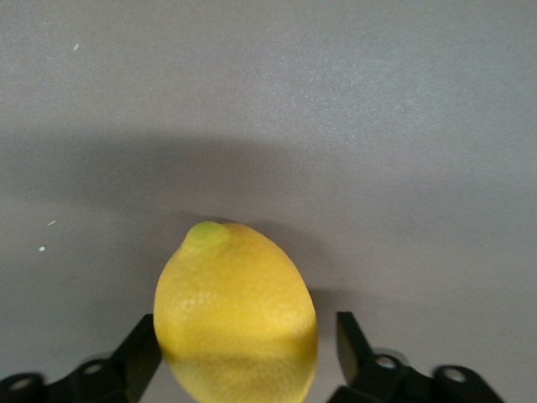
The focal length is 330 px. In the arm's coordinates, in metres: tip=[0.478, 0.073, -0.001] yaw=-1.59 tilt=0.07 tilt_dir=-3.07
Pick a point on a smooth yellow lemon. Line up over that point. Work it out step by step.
Smooth yellow lemon: pixel (237, 313)
Spot straight below the gripper: (249, 321)
Gap right in the image: about -0.002 m
Gap up in the image: about 0.029 m
Image right, in the arm's axes = (cos(yaw), sin(yaw)) = (cos(-1.59), sin(-1.59)) = (-0.019, -1.000)
Image up, in the arm's axes = (-sin(yaw), cos(yaw)) = (1.000, -0.019)
Move = gap right * image right + gap up * image up = -0.002 * (-0.019, -1.000) + 0.029 * (1.000, -0.019) = (0.029, 0.001) m
Target = tip + move = (0.478, 0.073) + (0.029, 0.001) = (0.507, 0.074) m
Distance to move = sqrt(0.029^2 + 0.001^2) = 0.029 m
Lined up before moving (within 0.02 m)? 0.029 >= 0.02, so no
